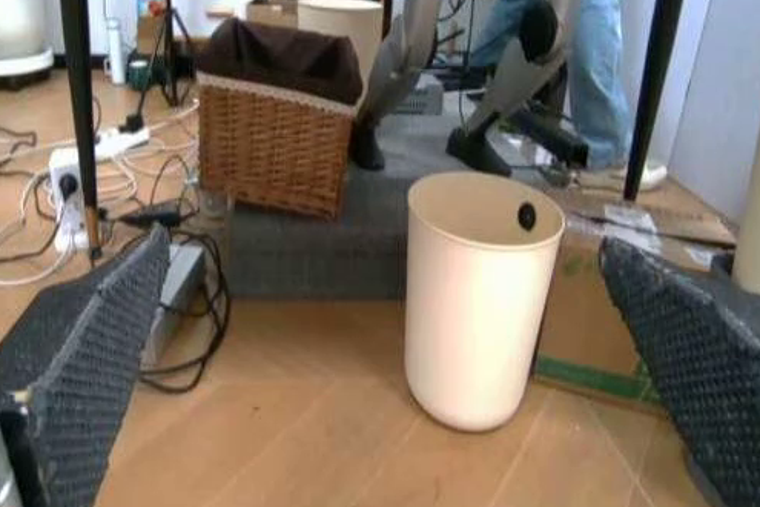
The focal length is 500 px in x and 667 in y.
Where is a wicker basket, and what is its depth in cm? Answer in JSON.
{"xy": [270, 143], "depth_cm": 99.0}
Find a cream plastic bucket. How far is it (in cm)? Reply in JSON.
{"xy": [479, 266], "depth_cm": 65.1}
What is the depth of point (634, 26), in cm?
168.0
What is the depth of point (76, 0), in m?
0.910
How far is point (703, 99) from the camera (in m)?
1.505
